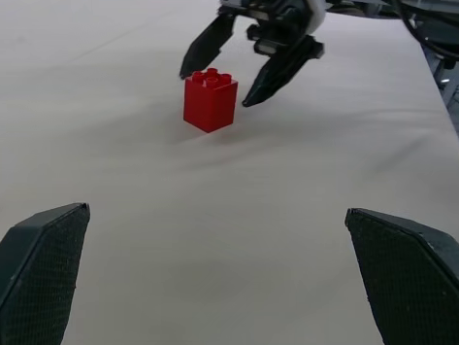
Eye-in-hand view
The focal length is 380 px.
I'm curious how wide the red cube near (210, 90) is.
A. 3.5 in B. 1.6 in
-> B. 1.6 in
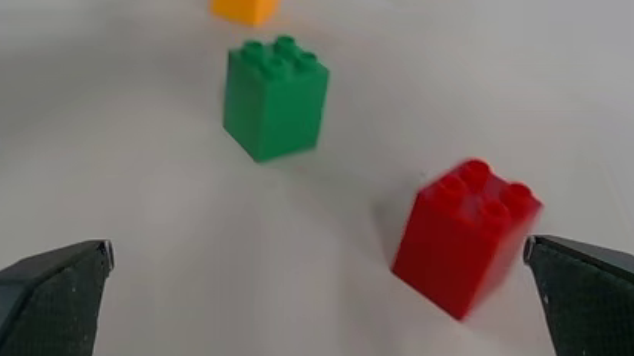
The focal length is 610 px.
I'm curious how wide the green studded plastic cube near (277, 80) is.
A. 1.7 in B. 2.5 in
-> A. 1.7 in
